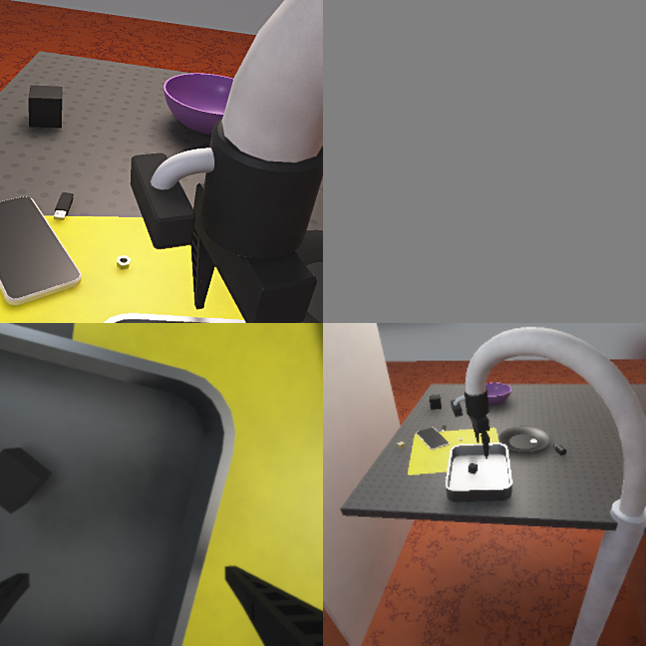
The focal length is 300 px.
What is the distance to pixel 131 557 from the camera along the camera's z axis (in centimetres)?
18.4

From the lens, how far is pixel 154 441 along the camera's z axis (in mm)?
174

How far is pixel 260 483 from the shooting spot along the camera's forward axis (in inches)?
7.40

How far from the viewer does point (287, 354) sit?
0.579 ft

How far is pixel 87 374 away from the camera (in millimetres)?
164

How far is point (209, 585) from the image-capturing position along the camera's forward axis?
0.641 feet

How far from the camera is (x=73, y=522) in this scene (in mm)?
177

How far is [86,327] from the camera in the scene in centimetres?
16.2

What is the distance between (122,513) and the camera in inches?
7.05
